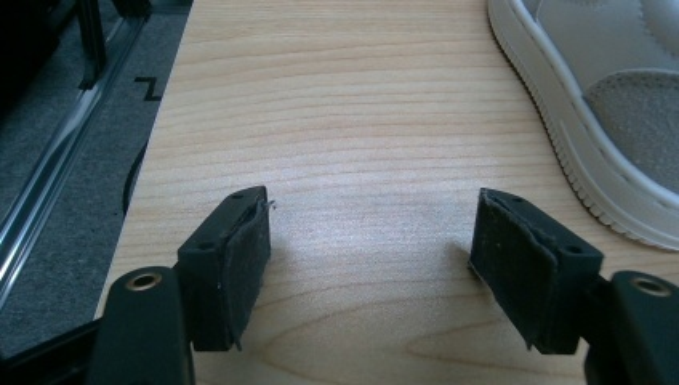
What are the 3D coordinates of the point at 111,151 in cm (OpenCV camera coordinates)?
(-56.8, -10.3, 85.8)

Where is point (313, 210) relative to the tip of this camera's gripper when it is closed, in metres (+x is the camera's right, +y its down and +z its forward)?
(-0.018, -0.001, 0.003)

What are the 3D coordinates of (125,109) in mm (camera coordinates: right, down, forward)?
(-574, -222, 926)

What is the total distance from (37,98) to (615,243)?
125.9 cm

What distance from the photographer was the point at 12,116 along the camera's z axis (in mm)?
908

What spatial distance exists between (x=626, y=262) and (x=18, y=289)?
0.954 metres

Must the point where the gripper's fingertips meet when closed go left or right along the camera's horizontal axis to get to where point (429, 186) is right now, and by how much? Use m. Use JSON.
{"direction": "right", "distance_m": 0.022}

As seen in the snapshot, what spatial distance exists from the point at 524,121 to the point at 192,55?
5.61 inches

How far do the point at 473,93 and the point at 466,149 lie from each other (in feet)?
0.097

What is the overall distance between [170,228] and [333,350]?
0.064m

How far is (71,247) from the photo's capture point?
73.2cm

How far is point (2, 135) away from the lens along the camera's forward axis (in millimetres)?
878

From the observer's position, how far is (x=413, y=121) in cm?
13.5

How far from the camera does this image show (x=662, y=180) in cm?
9.3

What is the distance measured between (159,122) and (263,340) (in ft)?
0.301

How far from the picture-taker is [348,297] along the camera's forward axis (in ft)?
0.336

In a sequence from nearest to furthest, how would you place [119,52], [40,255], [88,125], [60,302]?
[60,302]
[40,255]
[88,125]
[119,52]

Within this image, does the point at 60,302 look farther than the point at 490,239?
Yes

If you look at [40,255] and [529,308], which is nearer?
[529,308]

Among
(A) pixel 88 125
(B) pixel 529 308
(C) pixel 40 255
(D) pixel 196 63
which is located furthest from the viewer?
(A) pixel 88 125

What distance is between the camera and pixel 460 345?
0.096 m

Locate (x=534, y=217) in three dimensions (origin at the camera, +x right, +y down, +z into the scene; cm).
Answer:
(4.2, 0.5, 7.6)

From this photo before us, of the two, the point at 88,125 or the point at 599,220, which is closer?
the point at 599,220

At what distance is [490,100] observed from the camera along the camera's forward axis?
0.141 metres

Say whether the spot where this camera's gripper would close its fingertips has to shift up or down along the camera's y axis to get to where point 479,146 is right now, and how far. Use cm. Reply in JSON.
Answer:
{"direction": "up", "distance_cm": 2.5}

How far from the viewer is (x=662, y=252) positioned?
10.9cm

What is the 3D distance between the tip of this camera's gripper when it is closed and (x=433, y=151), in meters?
0.037
